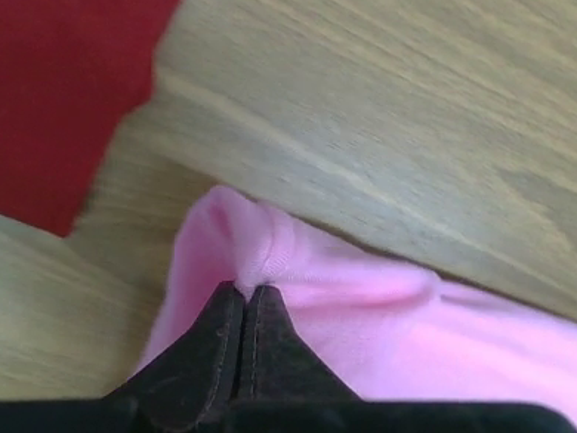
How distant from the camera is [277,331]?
0.345ft

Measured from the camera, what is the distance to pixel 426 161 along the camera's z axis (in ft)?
0.696

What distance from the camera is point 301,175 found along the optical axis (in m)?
0.198

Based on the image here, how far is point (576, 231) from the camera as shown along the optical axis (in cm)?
24.0

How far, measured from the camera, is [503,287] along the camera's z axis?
23.5cm

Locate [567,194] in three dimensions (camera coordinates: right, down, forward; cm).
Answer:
(11.2, -0.9, 23.5)

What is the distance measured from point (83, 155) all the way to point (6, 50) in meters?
0.031

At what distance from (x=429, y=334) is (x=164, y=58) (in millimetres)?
140

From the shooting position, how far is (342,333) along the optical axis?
0.208 m

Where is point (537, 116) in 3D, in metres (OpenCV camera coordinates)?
(0.095, -0.038, 0.223)

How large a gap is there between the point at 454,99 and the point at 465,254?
2.35 inches

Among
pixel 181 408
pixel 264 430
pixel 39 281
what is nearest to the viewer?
pixel 264 430

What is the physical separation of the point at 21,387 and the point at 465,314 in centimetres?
16.2

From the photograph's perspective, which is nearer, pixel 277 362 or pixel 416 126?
pixel 277 362

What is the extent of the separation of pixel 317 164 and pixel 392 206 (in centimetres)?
3.4

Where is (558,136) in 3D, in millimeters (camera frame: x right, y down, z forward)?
(105, -31, 228)

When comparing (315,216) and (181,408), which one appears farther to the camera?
(315,216)

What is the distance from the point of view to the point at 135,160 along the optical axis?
180 mm

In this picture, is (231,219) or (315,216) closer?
(231,219)

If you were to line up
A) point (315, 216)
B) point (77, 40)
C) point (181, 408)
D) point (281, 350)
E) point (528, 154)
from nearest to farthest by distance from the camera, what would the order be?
point (181, 408)
point (281, 350)
point (77, 40)
point (315, 216)
point (528, 154)

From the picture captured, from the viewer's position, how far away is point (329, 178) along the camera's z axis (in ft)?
0.661

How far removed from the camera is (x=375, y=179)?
207mm

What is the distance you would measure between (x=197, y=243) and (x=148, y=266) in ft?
0.063
